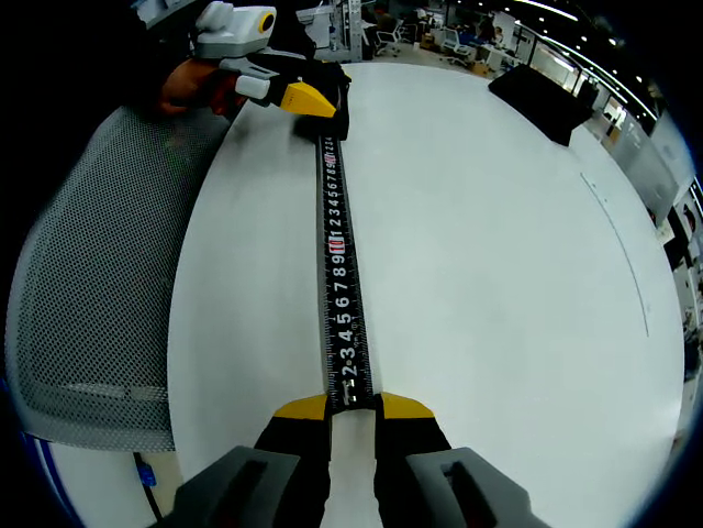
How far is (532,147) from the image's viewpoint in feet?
0.74

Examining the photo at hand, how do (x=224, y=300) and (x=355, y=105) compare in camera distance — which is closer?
(x=224, y=300)

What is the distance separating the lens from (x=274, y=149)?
21.2 cm

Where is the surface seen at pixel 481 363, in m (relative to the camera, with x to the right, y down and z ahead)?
(0.085, 0.056, 0.131)

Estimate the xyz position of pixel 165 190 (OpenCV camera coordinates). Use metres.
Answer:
(-0.207, -0.097, 0.180)

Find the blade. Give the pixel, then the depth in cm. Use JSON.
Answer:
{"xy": [337, 287], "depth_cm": 13.0}

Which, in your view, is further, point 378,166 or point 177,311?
point 378,166

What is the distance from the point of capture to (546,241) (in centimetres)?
16.6

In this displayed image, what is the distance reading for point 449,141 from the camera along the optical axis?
0.703 ft

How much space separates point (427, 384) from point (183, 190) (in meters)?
0.30

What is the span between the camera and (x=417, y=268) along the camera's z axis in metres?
0.16

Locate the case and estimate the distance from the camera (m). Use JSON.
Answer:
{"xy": [339, 114], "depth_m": 0.196}

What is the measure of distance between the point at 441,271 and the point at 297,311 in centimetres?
10.2

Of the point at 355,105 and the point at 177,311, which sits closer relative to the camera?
the point at 177,311

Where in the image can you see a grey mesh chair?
[93, 287]

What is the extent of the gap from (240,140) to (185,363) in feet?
0.83

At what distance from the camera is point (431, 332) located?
0.460 ft

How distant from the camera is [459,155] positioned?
205mm

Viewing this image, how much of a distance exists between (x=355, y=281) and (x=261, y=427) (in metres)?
0.11

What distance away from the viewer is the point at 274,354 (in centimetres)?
13.6
